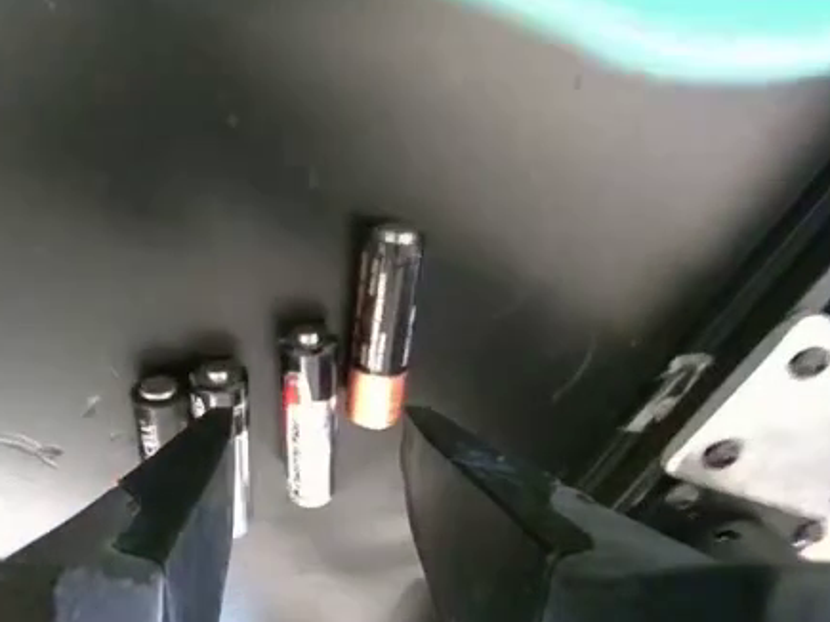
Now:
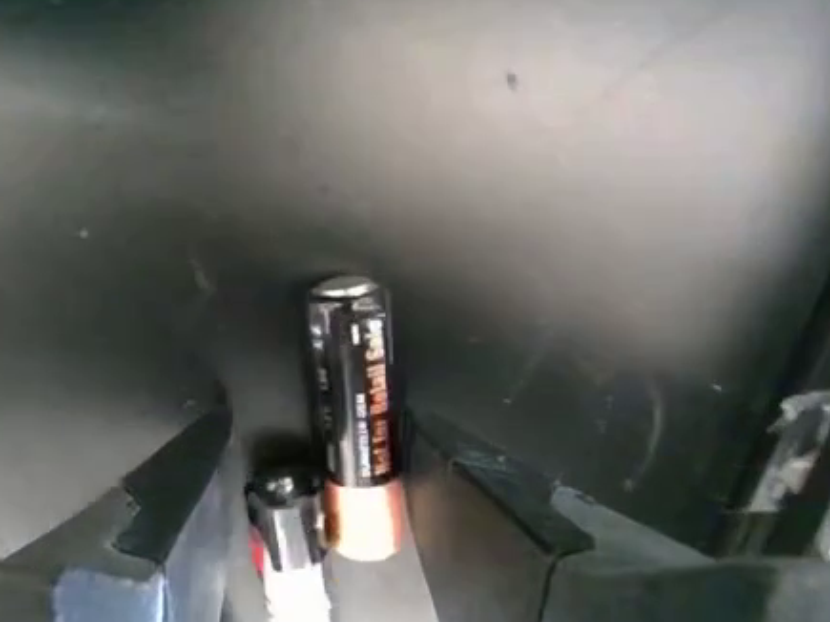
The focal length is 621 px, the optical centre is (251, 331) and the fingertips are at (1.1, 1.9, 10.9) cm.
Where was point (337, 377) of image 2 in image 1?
[376, 297]
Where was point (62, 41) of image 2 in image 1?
out of view
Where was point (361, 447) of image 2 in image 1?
[384, 350]
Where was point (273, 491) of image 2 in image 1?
[303, 343]
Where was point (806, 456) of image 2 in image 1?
[674, 397]
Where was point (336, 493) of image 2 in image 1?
[357, 375]
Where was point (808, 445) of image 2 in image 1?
[677, 390]
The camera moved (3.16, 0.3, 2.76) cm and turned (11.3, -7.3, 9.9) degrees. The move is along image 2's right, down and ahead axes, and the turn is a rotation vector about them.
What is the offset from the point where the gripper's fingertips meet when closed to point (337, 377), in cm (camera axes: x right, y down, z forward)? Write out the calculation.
Match in image 1: (376, 297)
Lens distortion: small
With the camera's turn undone = (376, 297) rotated by (-11.3, 7.3, -9.9) degrees = (464, 392)
Parallax in x = 464 - 337 = 127 px
Pixels from centre = 464 - 251 = 213 px
Depth = (focal length * move right - pixels from centre * move ahead) / parallax = (621 * 3.16 - 213 * 2.76) / 127 = (1962.36 - 587.88) / 127 = 1374.48 / 127 = 10.8 cm
Right of the camera = (x - centre x) * depth / focal length = (337 - 251) * 10.8 / 621 = 1.5 cm
Down from the camera = (y - centre y) * depth / focal length = (377 - 331) * 10.8 / 621 = 0.8 cm
Offset = (right, down, depth) - fingertips = (1.5, 0.8, 10.8) - (1.1, 1.9, 10.9) = (0.4, -1.1, -0.1) cm
Between the fingers? maybe
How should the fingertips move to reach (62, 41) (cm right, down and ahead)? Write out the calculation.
Match in image 1: out of view, so can't triangulate
Depth by eye ~ 9.0 cm
Right of the camera = (x - centre x) * depth / focal length = (62 - 251) * 9.0 / 621 = -2.7 cm
Down from the camera = (y - centre y) * depth / focal length = (41 - 331) * 9.0 / 621 = -4.2 cm
Offset = (right, down, depth) - fingertips = (-2.7, -4.2, 9.0) - (1.1, 1.9, 10.9) = (-3.8, -6.1, -1.9) cm
Between the fingers? no
